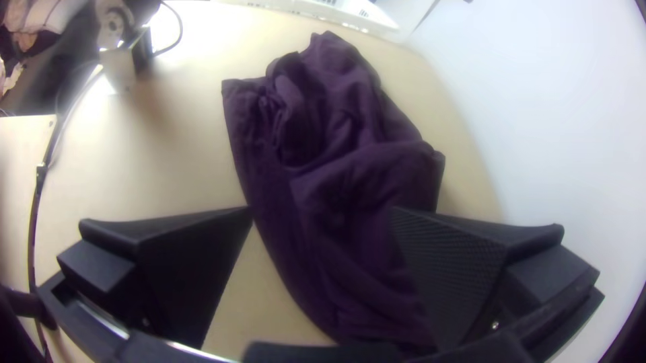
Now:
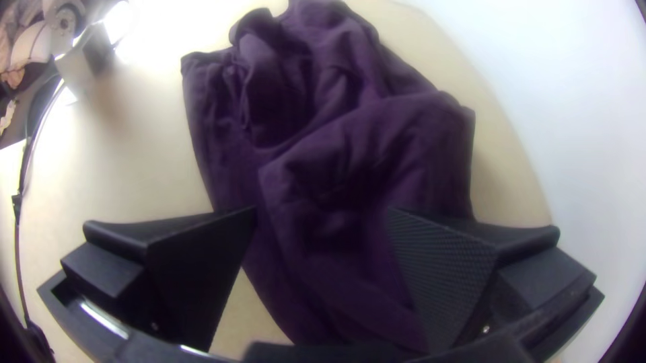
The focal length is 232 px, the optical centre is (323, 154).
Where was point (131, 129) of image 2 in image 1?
[177, 133]
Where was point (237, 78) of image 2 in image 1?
[270, 108]
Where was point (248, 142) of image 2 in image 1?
[277, 160]
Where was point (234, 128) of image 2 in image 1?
[266, 148]
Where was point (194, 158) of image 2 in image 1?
[233, 167]
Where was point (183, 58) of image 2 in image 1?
[224, 82]
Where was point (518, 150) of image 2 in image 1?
[486, 188]
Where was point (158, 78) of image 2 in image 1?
[199, 93]
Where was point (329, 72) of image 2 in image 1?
[339, 114]
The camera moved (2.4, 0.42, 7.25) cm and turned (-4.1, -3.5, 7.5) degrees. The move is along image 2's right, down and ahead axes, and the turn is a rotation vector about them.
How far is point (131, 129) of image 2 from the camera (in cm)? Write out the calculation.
Same point in image 1: (177, 133)
Lens distortion: too large to triangulate
Depth by eye ≈ 15.9 cm
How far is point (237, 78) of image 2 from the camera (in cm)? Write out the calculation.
Same point in image 1: (270, 108)
Lens distortion: too large to triangulate
Depth by eye ≈ 19.6 cm
